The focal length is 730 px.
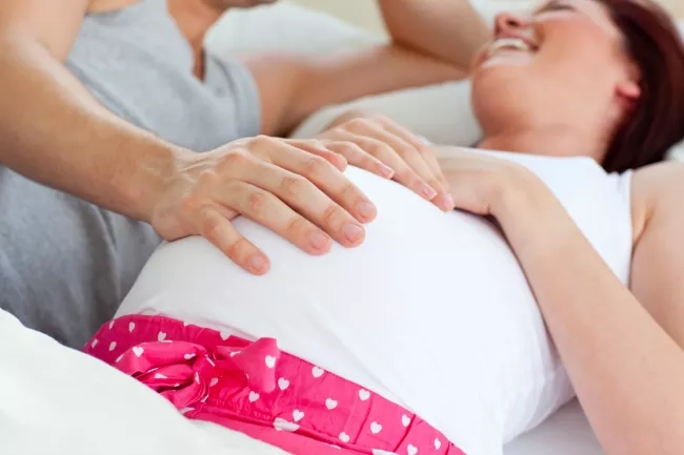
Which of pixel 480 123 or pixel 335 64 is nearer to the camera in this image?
pixel 480 123

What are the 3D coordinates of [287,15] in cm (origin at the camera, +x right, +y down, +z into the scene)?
(-12, -48, 165)

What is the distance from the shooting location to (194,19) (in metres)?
1.33

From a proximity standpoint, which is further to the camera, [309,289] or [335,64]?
[335,64]

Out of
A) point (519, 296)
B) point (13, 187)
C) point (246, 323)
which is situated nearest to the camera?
point (246, 323)

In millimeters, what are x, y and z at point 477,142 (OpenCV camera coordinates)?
(253, -159, 1357)

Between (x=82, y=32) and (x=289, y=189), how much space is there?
0.59m

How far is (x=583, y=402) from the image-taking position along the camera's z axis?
2.42 ft

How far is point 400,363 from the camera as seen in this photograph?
638 mm

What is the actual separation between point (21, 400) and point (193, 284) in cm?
20

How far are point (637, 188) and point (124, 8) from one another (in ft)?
2.68

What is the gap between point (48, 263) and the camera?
0.95 m

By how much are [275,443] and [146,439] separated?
0.37ft

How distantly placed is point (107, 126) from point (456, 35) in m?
0.92

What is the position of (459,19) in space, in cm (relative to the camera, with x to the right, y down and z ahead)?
(25, -44, 154)

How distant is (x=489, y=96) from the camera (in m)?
1.13

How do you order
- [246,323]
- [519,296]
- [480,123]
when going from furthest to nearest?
1. [480,123]
2. [519,296]
3. [246,323]

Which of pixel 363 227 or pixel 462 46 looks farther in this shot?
pixel 462 46

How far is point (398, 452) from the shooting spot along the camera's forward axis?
0.61 metres

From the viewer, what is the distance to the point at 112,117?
85 centimetres

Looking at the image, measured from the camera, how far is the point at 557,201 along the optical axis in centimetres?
82

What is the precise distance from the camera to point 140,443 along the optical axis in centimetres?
51

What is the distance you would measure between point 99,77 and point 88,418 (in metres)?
0.70
